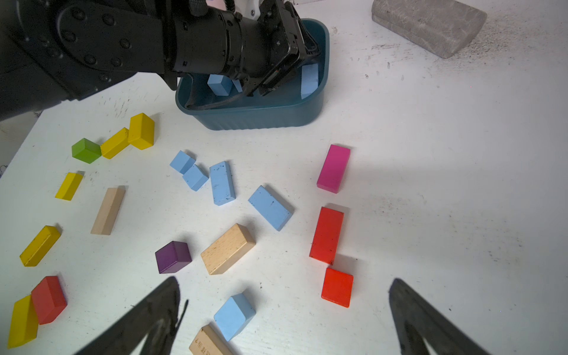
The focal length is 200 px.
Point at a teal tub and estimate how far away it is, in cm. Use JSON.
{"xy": [255, 118], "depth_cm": 30.7}
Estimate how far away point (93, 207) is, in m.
0.367
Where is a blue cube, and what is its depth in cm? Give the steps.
Position in the image: (234, 316)
Edges: (222, 306), (245, 326)
Size in pixels = √((245 - 222)² + (326 - 306)²) = 30 px
True size ≈ 3.3 cm
Distance from the camera = focal length × true size / size in pixels = 200 × 3.3 / 30 = 22.0 cm
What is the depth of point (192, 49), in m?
0.180
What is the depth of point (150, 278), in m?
0.292
